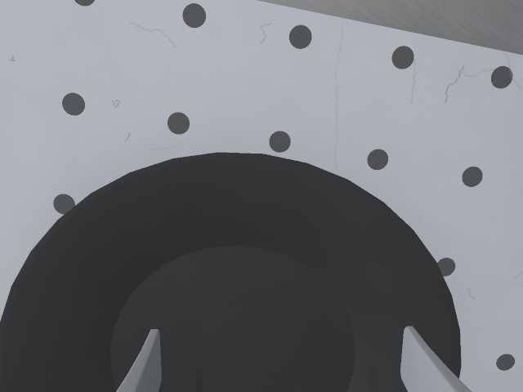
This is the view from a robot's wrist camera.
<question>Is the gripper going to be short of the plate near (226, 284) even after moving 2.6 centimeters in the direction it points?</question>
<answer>Yep</answer>
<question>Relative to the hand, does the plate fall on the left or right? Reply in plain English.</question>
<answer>Left, as far as I can tell.</answer>
